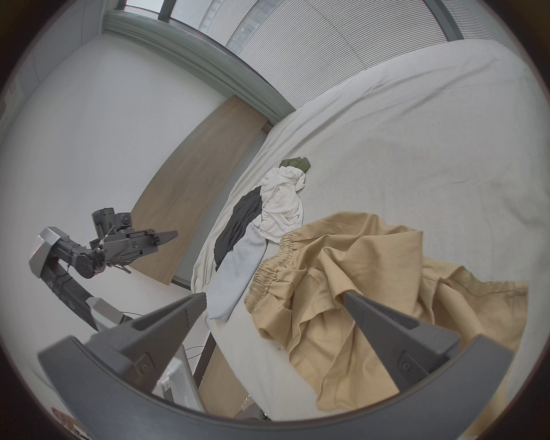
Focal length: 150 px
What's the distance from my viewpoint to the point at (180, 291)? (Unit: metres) ~0.799 metres
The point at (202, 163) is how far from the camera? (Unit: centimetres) ~89.0 centimetres
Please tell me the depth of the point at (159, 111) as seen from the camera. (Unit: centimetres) ~74.6 centimetres
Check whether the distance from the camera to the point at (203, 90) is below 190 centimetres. yes
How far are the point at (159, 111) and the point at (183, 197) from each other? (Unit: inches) ~27.8 inches
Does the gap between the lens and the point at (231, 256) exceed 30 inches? no
